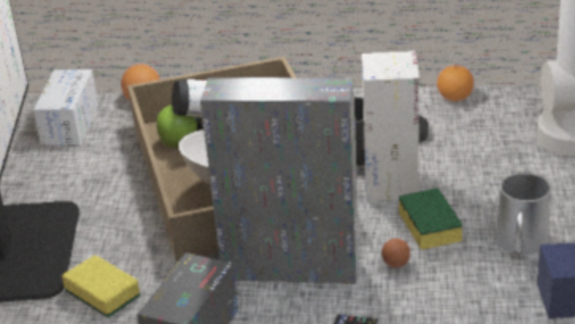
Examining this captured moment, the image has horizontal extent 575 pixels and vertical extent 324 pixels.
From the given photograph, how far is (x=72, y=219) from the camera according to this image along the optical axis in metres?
1.686

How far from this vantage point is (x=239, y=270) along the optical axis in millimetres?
1550

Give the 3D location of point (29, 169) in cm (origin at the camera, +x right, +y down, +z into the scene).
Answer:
(-40.5, 1.1, 182.5)

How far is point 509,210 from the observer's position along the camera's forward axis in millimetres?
1541

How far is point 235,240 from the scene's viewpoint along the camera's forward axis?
1.522 meters

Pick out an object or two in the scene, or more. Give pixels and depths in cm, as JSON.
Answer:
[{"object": "sponge", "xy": [100, 286], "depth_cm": 152.3}, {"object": "box", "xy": [283, 177], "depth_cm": 145.7}]

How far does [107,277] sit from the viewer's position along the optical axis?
153.9 cm

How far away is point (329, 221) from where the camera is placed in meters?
1.487

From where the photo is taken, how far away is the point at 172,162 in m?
1.809

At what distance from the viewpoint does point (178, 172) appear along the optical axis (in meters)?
1.785

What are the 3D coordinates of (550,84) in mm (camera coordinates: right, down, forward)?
(384, -112, 1724)
